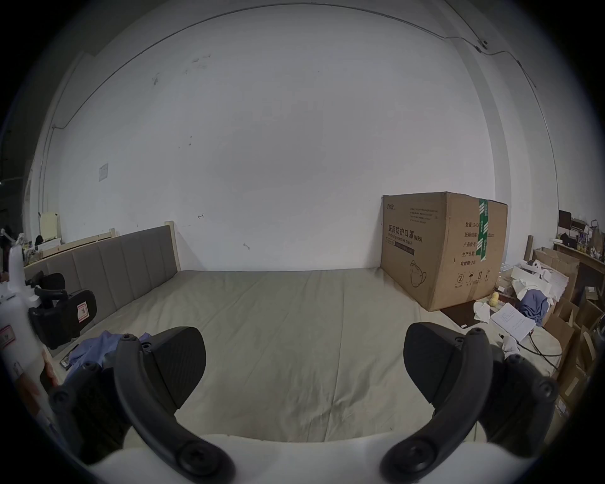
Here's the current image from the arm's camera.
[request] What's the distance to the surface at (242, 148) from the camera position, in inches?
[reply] Looks like 40.6 inches.
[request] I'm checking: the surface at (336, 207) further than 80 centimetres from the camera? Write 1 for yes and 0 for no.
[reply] 1
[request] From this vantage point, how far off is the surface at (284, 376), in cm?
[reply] Roughly 37.5 centimetres.
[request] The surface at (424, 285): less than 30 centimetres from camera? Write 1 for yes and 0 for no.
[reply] 0
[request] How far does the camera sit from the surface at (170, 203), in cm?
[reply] It's roughly 108.9 centimetres from the lens.
